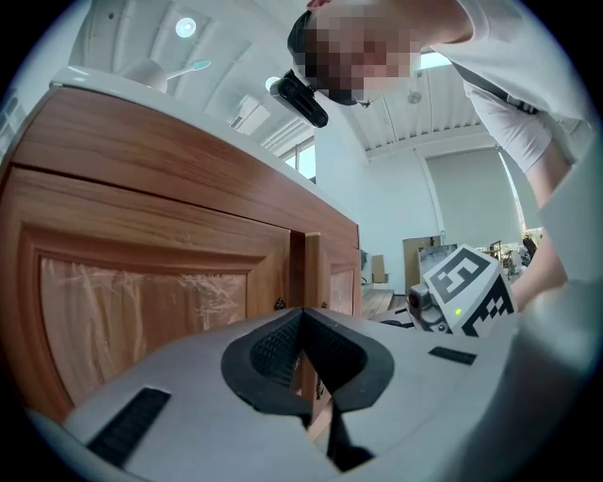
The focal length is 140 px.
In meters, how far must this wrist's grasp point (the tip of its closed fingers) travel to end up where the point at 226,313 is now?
0.085

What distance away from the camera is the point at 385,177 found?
2756mm

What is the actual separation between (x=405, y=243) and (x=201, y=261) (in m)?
3.113

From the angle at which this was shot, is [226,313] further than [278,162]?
No

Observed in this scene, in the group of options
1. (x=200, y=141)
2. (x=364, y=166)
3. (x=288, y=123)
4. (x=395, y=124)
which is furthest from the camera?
(x=288, y=123)

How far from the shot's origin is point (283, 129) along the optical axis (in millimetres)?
4834

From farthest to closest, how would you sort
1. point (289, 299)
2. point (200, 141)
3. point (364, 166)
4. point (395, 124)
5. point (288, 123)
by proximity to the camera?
point (288, 123)
point (364, 166)
point (395, 124)
point (289, 299)
point (200, 141)

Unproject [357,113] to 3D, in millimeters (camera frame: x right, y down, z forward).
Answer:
(1038, -2340, 2030)

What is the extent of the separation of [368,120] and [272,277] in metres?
3.353

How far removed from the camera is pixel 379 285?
2560mm

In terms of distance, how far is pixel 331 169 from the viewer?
3.698 metres

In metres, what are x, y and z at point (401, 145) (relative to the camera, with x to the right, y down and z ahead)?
(2.222, -2.081, 2.431)

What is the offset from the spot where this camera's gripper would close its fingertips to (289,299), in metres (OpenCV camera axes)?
(-0.024, 0.029, 0.072)

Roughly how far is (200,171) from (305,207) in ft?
0.532

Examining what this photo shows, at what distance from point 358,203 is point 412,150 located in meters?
1.797

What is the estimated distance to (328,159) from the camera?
3.802 meters

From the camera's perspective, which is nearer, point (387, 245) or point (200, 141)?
point (200, 141)

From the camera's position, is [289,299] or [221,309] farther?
[289,299]

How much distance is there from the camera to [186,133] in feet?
0.317

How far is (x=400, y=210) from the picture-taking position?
2526mm

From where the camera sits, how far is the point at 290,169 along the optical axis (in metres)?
0.216

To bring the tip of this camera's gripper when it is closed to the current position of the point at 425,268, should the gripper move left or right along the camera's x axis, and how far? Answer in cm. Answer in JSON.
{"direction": "right", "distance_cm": 182.6}

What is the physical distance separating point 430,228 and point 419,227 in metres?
0.200

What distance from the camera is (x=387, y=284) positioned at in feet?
8.199

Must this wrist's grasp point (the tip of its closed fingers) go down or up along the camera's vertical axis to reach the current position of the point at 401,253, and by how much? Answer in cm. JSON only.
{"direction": "down", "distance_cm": 23.8}

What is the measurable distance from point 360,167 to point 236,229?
12.509 ft

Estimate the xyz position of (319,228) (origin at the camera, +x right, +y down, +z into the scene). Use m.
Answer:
(0.034, -0.020, 0.265)
